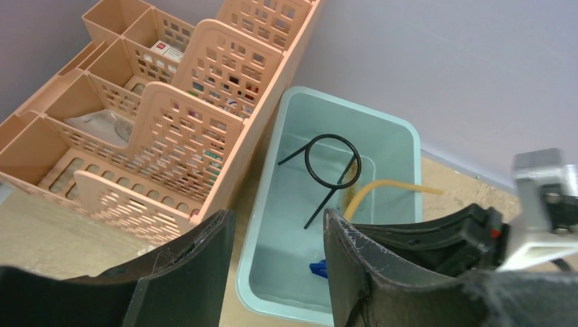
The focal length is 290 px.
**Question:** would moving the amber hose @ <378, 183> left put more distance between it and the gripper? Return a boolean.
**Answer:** False

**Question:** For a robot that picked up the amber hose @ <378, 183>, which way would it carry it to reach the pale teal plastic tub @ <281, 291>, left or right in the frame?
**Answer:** Left.

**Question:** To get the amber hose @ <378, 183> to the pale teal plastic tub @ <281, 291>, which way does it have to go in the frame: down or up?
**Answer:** Down.

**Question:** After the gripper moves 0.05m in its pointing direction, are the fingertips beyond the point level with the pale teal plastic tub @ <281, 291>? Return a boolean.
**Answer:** False

